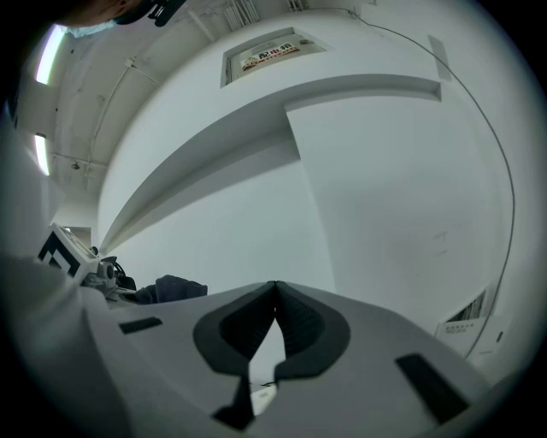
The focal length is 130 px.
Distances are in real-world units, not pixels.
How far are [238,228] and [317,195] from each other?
0.299 metres

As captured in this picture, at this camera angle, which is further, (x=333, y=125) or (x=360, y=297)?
(x=333, y=125)

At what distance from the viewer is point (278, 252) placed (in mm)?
411

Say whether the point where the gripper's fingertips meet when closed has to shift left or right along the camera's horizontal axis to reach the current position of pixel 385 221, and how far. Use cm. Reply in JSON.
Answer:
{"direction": "right", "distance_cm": 25.4}

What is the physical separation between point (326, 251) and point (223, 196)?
41.8 centimetres

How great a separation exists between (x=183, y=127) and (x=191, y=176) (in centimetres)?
22.6

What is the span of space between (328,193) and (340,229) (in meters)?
0.085

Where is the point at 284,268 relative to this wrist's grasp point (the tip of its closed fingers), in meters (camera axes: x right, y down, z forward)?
(0.034, 0.112, 0.297)

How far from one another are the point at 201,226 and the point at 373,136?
2.191 ft

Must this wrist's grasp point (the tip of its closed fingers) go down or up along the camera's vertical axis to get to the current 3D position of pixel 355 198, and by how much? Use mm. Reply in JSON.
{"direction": "up", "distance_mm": 95}

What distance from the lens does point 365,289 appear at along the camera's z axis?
0.800 ft

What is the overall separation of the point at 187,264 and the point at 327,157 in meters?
0.705

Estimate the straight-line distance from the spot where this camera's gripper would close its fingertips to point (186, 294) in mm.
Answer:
120

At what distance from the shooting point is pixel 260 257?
0.427m

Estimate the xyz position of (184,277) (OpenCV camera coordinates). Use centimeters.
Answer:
(-46.3, 30.4, 53.7)

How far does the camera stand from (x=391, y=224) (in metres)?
0.235

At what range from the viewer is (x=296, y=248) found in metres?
0.396

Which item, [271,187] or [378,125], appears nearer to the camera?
[378,125]

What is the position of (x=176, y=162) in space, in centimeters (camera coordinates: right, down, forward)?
(-41.9, -23.3, 44.1)

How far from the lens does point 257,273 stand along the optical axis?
1.402 feet

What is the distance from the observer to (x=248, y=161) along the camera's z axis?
460 millimetres

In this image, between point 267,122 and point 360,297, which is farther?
point 267,122

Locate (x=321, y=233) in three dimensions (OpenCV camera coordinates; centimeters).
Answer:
(13.8, 5.0, 37.6)

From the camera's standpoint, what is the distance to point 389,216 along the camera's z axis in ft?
0.779

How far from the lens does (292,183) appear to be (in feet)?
1.346
